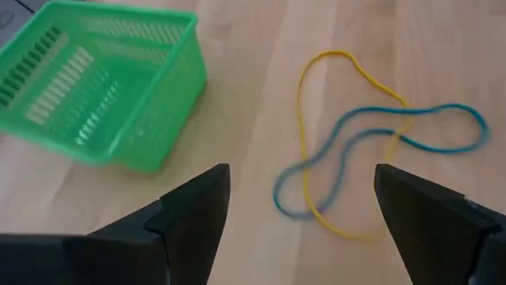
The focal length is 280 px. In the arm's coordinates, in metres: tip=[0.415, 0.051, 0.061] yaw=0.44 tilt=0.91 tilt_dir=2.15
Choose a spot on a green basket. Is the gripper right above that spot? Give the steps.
Green basket: at (102, 69)
Spot straight below the gripper: (316, 221)
Error right in the picture: about -0.191 m
Error up in the picture: about 0.148 m
Picture right, in the arm's axes = (cos(yaw), sin(yaw)) = (cos(0.44), sin(0.44)) = (0.905, 0.426)
Picture up, in the arm's axes = (-sin(yaw), cos(yaw)) = (-0.426, 0.905)
Move = error right * picture right + error up * picture up = -0.191 * (0.905, 0.426) + 0.148 * (-0.426, 0.905) = (-0.236, 0.053) m
Target = tip + move = (0.415, 0.051) + (-0.236, 0.053) = (0.179, 0.104) m
Length of the move = sqrt((-0.236)^2 + 0.053^2) = 0.242 m
Lined up (within 0.02 m)? 0.242 >= 0.02, so no
